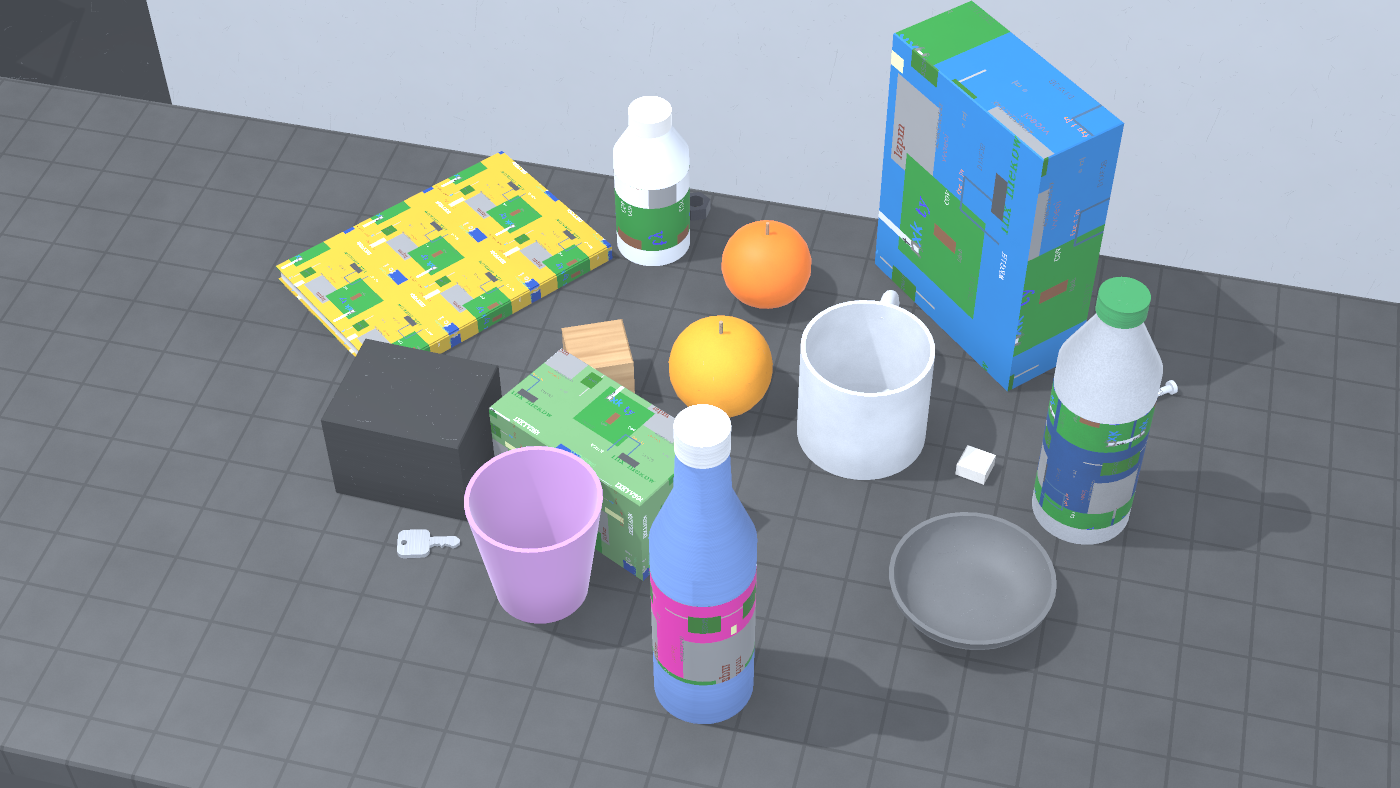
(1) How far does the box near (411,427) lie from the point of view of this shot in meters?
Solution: roughly 1.27 m
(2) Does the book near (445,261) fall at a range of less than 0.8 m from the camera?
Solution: no
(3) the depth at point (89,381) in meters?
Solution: roughly 1.39 m
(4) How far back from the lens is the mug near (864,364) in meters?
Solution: roughly 1.37 m
